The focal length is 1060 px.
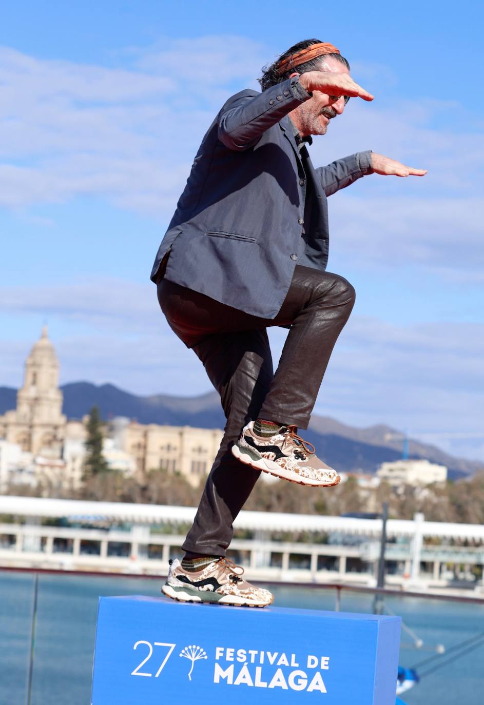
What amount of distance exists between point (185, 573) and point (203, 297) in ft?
2.72

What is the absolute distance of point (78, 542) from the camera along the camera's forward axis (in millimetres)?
64312

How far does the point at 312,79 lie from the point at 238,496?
49.4 inches

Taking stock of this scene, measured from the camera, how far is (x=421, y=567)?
2773 inches

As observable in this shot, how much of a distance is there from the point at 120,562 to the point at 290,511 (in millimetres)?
21371

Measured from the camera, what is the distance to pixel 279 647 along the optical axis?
2918mm

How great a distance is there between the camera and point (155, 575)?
5.25 m

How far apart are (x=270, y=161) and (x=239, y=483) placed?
97 cm

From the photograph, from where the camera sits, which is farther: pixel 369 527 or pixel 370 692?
pixel 369 527

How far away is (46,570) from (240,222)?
2.89 meters

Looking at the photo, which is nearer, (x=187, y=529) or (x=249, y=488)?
(x=249, y=488)

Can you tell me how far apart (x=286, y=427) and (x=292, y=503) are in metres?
77.0

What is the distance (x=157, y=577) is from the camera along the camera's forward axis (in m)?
5.26

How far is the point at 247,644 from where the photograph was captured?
2932mm

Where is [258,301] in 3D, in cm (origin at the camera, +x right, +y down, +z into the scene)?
(5, -14, 301)

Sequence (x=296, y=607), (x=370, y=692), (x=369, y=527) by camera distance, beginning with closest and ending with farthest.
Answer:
(x=370, y=692) → (x=296, y=607) → (x=369, y=527)

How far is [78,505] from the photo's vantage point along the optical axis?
62875 millimetres

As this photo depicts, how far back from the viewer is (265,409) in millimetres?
3084

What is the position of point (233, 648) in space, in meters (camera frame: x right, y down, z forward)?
(-0.02, 0.82, 2.93)

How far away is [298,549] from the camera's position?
2552 inches

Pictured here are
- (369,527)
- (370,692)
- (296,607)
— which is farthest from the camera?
(369,527)

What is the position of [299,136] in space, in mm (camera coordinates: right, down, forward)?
(178, -663, 3262)

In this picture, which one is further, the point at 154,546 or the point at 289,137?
the point at 154,546
